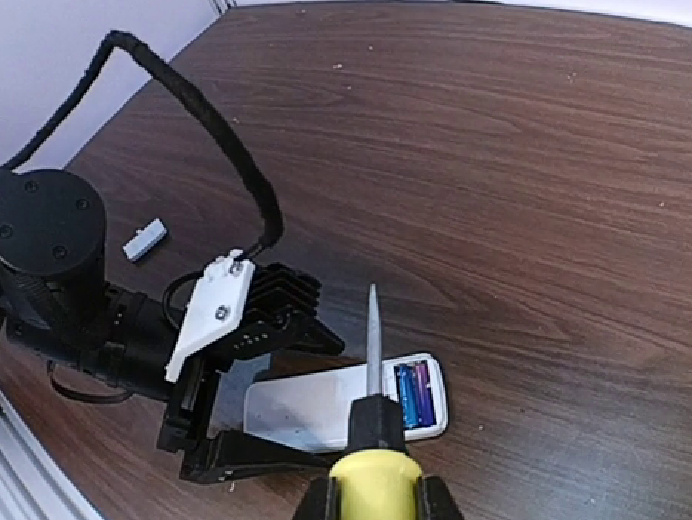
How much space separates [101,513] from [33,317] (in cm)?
20.8

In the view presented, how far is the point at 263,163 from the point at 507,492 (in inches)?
15.18

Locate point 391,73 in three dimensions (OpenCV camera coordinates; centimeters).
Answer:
(5.1, -21.0, 53.9)

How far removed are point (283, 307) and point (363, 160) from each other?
0.278 metres

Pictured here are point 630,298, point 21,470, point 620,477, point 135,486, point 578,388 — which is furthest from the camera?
point 21,470

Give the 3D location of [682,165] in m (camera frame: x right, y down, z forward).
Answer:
(0.280, -0.076, 0.348)

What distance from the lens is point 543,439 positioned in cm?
27.3

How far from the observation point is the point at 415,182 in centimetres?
42.7

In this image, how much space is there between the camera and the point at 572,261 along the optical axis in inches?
13.22

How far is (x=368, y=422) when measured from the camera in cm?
10.2

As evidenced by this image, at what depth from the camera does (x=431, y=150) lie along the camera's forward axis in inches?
17.53

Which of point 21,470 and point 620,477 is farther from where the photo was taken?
point 21,470

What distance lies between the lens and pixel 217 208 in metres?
0.491

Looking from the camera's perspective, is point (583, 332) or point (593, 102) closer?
point (583, 332)

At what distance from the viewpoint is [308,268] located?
40.8 cm

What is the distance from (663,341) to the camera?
0.279 meters

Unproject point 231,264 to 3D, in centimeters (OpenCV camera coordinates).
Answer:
(-5.4, 0.2, 23.4)

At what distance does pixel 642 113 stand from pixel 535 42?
16.5cm

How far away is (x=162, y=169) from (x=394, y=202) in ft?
0.995

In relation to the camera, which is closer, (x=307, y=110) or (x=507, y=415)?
(x=507, y=415)

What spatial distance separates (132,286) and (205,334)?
0.281 meters

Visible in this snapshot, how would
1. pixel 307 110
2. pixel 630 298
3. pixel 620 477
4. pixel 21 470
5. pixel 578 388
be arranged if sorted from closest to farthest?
pixel 620 477 → pixel 578 388 → pixel 630 298 → pixel 21 470 → pixel 307 110

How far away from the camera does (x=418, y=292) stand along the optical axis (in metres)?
0.362
